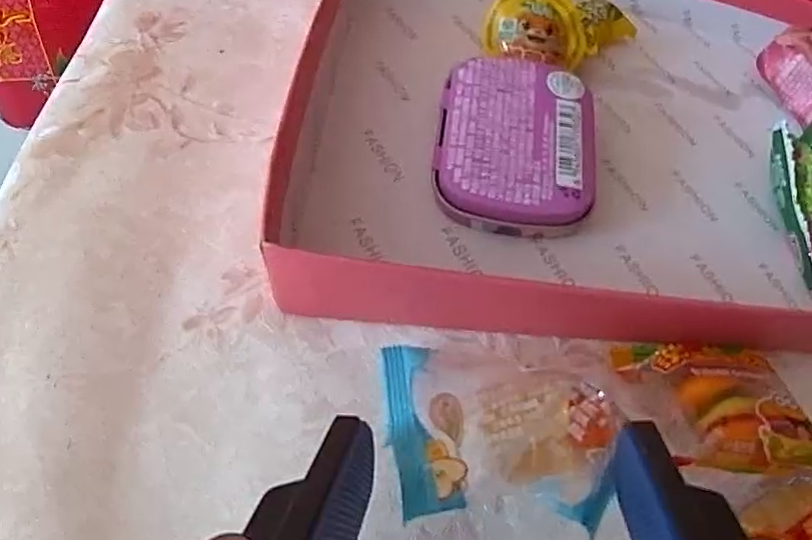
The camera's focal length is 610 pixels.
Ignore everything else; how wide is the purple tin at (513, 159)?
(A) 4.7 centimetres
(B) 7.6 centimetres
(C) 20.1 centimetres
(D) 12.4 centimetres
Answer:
(A) 4.7 centimetres
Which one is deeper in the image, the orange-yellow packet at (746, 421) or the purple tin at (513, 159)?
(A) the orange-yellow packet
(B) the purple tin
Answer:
(B) the purple tin
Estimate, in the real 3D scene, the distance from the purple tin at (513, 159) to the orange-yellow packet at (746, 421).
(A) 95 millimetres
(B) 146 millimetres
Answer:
(A) 95 millimetres
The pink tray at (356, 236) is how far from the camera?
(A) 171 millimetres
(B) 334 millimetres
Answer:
(A) 171 millimetres
